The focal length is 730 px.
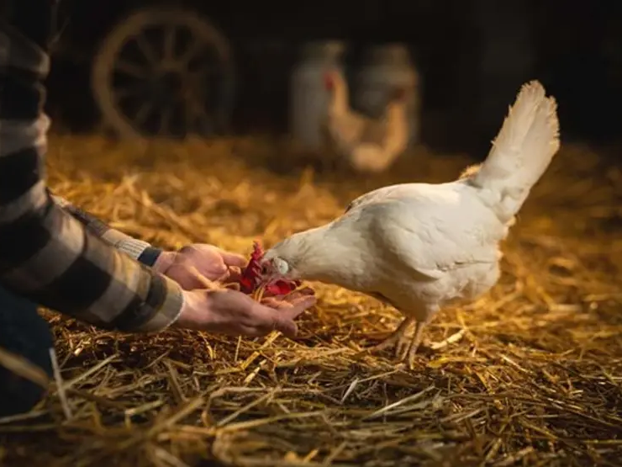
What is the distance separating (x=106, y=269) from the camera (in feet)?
4.52

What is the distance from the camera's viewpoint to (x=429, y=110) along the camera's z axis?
5650mm

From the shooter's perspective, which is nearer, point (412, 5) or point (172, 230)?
point (172, 230)

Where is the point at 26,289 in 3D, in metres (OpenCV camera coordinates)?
(-0.53, 0.10, 1.35)

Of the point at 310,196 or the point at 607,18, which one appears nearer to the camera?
the point at 310,196

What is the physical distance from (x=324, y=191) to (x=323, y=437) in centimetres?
243

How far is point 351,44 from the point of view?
19.1 ft

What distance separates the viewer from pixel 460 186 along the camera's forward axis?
6.72 feet

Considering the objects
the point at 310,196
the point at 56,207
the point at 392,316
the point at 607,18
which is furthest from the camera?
the point at 607,18

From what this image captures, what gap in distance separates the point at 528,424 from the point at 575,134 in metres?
3.87

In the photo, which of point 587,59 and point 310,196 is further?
point 587,59

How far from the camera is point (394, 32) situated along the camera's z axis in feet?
18.6

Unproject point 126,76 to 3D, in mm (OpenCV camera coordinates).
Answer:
(-1324, -1122, 5223)

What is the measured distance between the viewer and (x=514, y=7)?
5312 millimetres

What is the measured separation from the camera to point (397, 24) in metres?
5.65

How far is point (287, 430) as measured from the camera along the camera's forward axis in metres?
1.47

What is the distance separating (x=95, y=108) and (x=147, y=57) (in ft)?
2.17

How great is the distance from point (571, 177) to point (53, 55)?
10.9 feet

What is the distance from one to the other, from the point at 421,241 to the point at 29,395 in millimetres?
961

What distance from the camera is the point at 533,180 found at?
2.14 meters

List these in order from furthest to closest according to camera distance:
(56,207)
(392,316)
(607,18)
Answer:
(607,18) → (392,316) → (56,207)

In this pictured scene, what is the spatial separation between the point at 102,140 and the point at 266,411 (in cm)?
316

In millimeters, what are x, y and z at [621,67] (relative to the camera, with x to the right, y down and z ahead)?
(1967, -1049, 4669)
